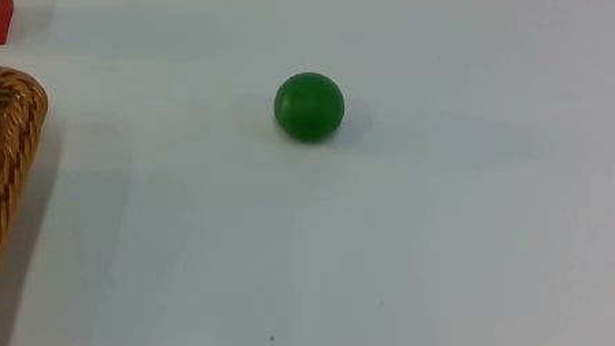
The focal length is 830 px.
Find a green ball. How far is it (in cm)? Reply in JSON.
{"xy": [308, 103], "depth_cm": 51.3}
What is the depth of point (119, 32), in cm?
62.8
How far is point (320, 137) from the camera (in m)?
0.531
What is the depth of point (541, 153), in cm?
51.9
